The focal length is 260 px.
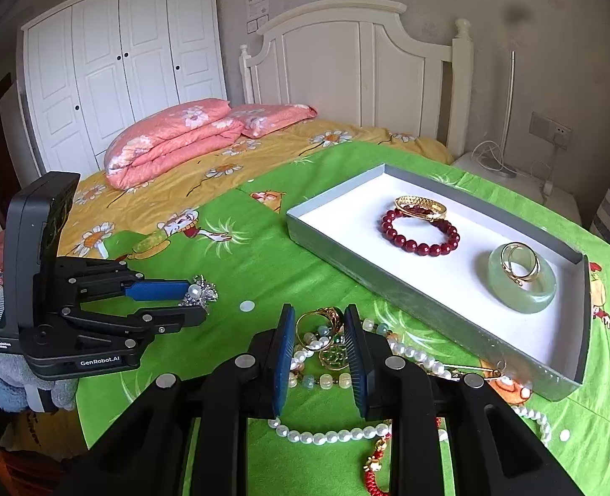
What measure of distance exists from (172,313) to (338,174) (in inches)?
11.88

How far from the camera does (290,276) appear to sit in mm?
228

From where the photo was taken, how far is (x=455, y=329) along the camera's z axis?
0.486 feet

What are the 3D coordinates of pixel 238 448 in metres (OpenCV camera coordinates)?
(-0.015, 0.044, 0.044)

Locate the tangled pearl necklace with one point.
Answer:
(328, 435)

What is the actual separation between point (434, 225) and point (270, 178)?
25.0cm

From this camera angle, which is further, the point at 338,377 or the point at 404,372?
the point at 338,377

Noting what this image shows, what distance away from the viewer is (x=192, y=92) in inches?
68.51

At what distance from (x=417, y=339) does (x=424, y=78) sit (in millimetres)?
1071

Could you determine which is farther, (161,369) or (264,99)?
(264,99)

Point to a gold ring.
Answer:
(318,323)

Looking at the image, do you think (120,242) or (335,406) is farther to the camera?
(120,242)

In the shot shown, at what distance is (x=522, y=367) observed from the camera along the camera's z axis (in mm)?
112

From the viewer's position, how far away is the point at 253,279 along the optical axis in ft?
0.757

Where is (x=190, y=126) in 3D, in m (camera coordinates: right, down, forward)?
(-0.529, -0.550, 1.011)

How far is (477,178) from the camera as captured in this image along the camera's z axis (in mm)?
344

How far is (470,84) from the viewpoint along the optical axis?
678 millimetres

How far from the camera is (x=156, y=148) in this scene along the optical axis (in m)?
0.952

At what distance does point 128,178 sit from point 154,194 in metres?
0.223
